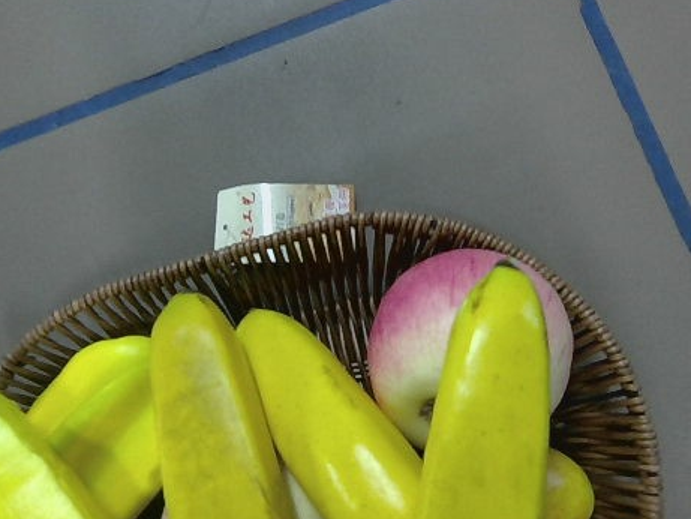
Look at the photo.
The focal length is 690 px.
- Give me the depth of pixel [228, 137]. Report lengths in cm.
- Close to 36.6 cm.
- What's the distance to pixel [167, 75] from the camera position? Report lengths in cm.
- Close to 37.3 cm.
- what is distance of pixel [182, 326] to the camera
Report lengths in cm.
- Around 26.8 cm.
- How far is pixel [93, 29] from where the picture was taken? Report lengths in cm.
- Looks like 38.1 cm.
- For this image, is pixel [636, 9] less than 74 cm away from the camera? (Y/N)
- Y
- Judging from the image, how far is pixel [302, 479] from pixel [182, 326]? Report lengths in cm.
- Around 7.3 cm.
